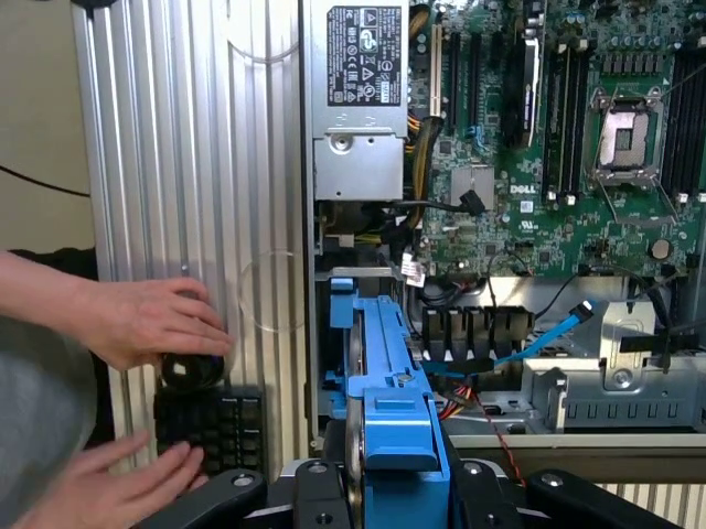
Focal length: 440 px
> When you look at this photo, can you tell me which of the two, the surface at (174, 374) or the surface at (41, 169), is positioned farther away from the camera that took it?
surface at (41, 169)
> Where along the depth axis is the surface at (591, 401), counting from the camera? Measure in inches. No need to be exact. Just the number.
16
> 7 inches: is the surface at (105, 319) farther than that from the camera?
Yep.
